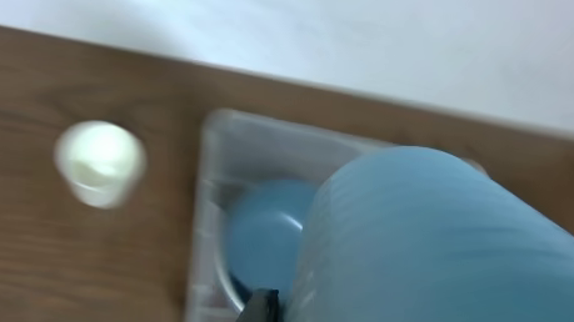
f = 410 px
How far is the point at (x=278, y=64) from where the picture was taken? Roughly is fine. 0.63 m
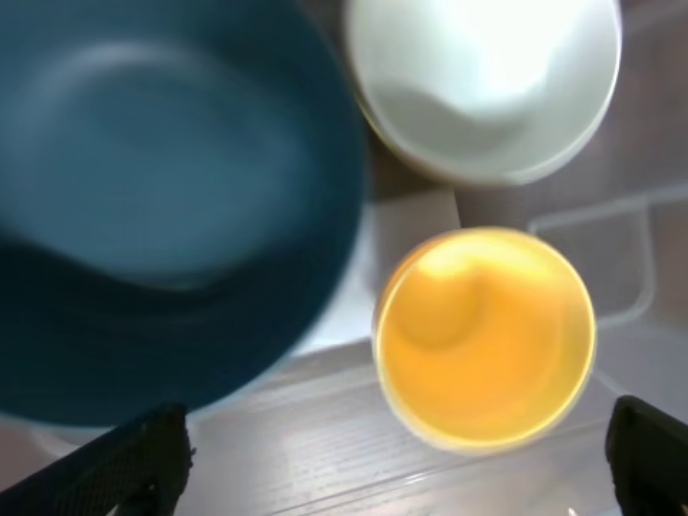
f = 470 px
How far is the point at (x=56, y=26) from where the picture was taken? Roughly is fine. 0.18 m
